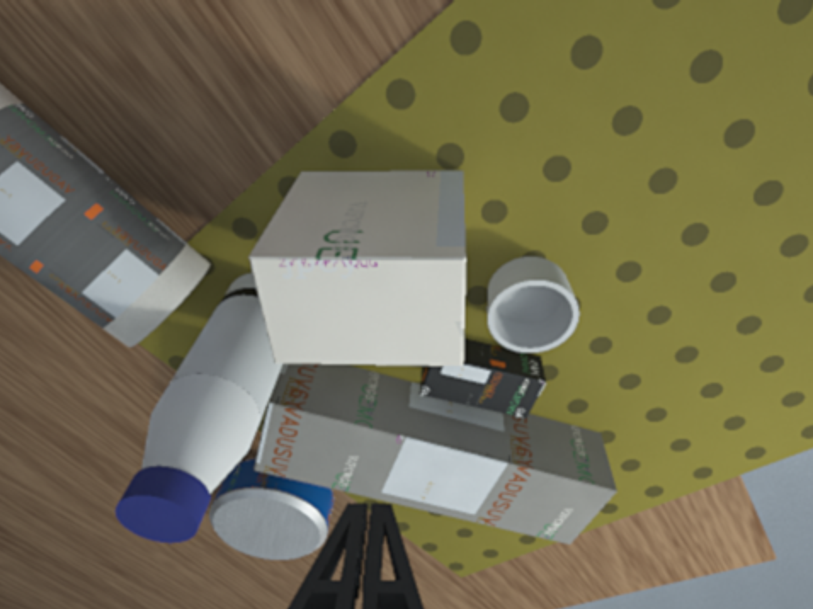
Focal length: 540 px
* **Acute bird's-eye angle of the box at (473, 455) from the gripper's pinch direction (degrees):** 17
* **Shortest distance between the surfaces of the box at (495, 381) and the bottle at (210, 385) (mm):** 78
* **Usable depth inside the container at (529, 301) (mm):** 21
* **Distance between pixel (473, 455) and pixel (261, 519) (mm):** 171
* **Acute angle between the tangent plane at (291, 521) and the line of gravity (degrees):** 90
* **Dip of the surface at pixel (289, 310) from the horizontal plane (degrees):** 0
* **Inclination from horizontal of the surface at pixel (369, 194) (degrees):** 90
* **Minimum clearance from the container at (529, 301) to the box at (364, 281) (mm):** 18
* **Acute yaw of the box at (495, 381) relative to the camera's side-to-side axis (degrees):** 14
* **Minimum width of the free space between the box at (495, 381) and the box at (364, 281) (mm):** 46
